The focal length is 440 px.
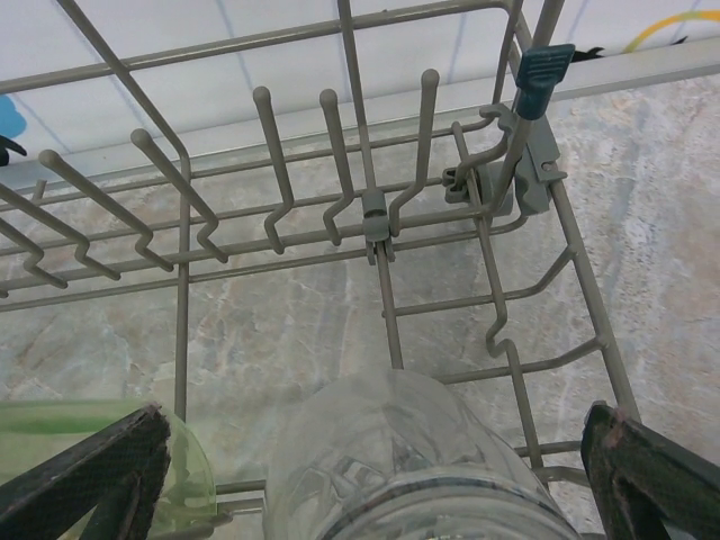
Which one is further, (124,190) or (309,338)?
(124,190)

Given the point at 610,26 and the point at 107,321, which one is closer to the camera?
the point at 107,321

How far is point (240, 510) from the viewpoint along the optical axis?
19.2cm

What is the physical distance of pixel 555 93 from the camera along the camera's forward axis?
0.269m

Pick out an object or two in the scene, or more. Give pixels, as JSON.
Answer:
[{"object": "clear cup", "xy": [405, 433]}]

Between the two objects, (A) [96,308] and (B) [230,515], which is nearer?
(B) [230,515]

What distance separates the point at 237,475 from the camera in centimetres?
20.0

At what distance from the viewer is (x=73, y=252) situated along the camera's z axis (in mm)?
252

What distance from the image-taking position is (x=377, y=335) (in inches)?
8.56

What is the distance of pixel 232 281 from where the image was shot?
236 millimetres

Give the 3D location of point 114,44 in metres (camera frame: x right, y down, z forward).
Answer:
(-0.138, -0.125, 0.239)

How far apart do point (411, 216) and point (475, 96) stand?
101mm

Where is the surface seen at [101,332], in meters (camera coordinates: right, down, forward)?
(-0.140, 0.033, 0.232)

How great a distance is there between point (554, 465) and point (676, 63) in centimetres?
25.3

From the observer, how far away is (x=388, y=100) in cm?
28.1

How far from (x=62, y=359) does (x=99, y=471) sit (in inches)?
7.61

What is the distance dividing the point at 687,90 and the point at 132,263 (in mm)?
332

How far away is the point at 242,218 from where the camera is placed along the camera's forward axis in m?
0.251
